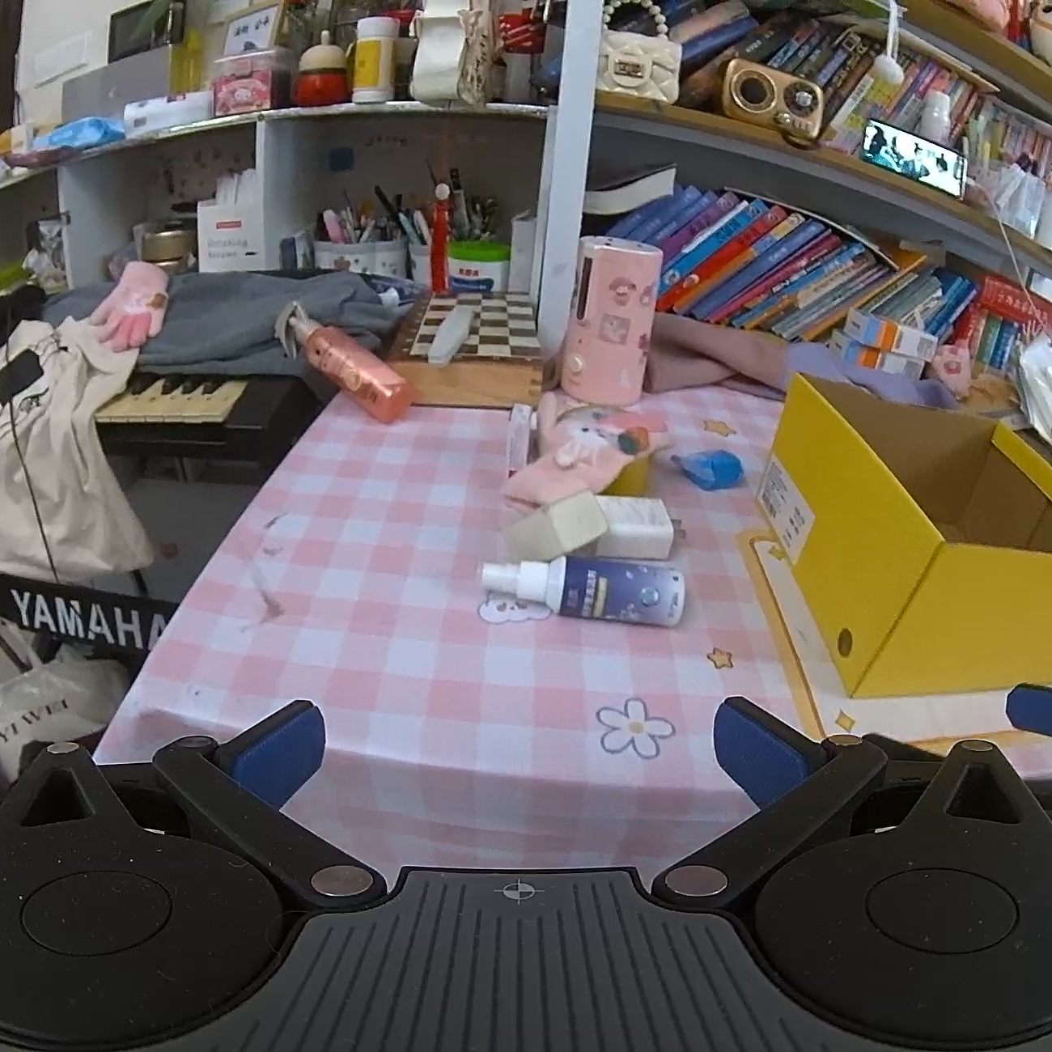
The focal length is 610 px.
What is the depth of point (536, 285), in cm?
71.0
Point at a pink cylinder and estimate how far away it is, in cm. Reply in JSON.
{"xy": [606, 341], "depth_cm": 53.1}
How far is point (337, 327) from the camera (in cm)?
55.0
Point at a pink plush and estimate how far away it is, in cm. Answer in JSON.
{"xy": [129, 316], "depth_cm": 54.0}
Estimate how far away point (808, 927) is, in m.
0.049
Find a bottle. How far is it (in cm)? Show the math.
Position in the image: (606, 589)
Edges: (481, 576), (684, 598)
Apparent size = √((684 − 481)² + (598 − 576)²) = 204 px
Physical size ≈ 11.2 cm
Depth = focal length × physical size / apparent size = 610 × 11.2 / 204 = 33.5 cm
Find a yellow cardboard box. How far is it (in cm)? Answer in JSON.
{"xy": [948, 564], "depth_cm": 24.0}
